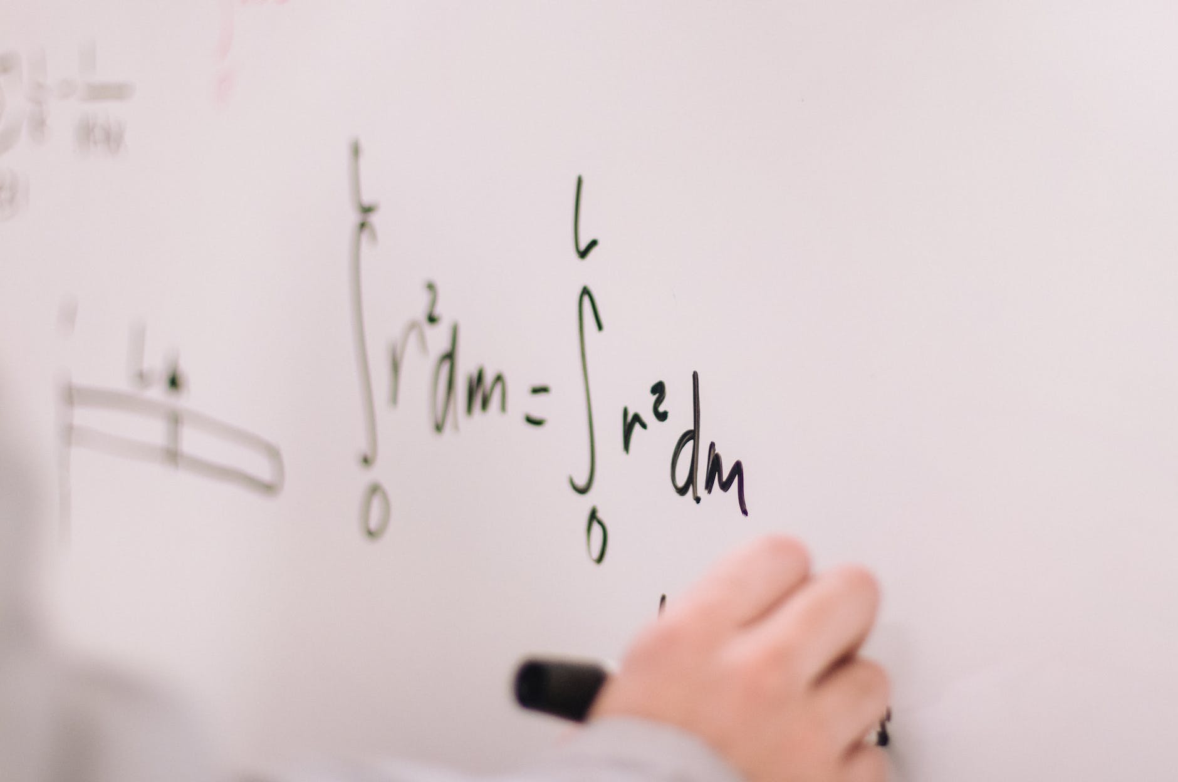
Query: Which is farther out, the black integral symbol at x=586, y=375 or the black marker at x=559, y=687?
Result: the black integral symbol
Query: How far apart, point to point, are the black integral symbol at x=586, y=375 and the black marker at x=559, y=687?
Result: 11.9 cm
Query: Camera distance of the handwritten equation at x=497, y=389?
Result: 42.9 cm
Query: i need the depth for the spot at x=1084, y=304
Result: 33.3 cm
Query: How far is the spot at x=1009, y=343 from where the picture was taken?
Result: 34.2 cm
